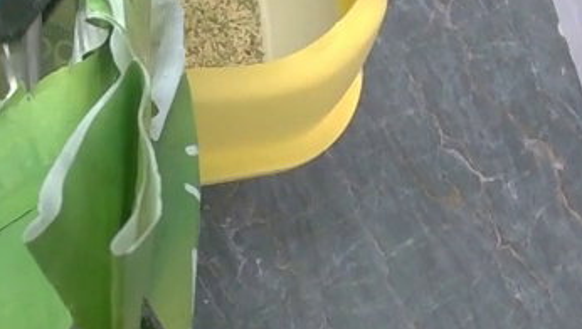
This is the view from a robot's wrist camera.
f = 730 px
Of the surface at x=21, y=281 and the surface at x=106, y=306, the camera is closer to the surface at x=106, y=306.
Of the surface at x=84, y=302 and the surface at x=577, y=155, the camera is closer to the surface at x=84, y=302.
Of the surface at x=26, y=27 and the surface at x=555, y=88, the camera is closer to the surface at x=26, y=27.
